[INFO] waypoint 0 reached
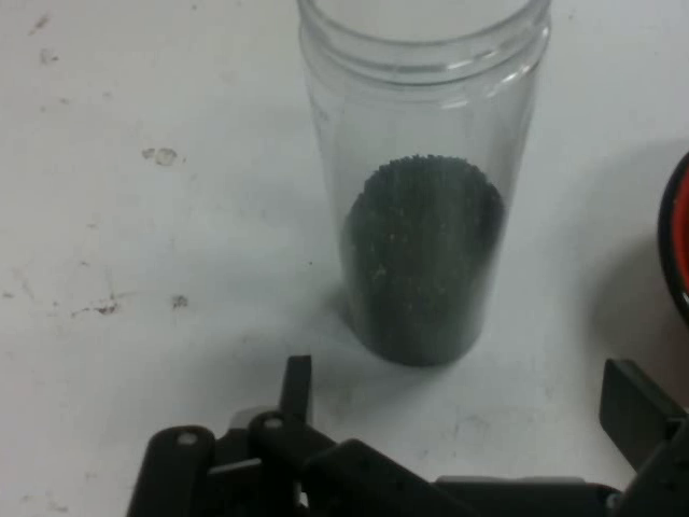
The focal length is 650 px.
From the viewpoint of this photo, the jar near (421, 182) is 183 mm away.
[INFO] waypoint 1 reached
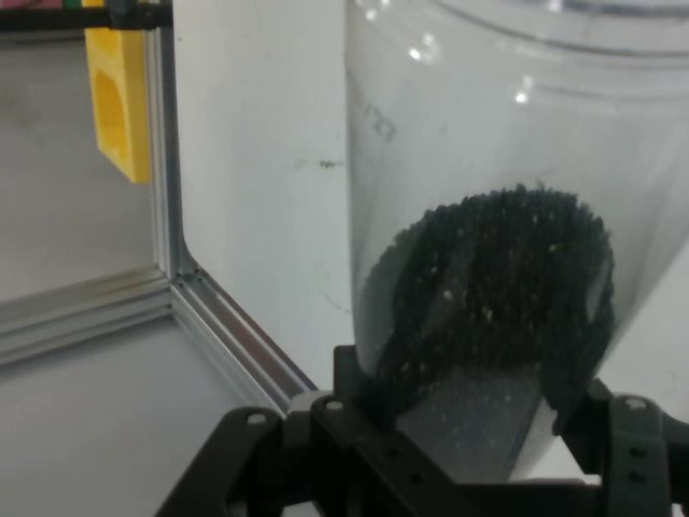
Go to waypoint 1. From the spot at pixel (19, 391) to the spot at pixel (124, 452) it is 161 mm.
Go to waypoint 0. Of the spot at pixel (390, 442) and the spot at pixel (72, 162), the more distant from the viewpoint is the spot at pixel (72, 162).
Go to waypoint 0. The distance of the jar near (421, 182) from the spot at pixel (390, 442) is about 134 mm.
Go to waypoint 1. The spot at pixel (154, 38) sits 771 mm from the camera.
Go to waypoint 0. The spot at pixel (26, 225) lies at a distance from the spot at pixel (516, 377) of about 264 mm.
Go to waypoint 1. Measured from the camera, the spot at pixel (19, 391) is 783 mm away.
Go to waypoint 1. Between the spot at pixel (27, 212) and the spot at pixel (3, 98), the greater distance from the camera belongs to the spot at pixel (3, 98).
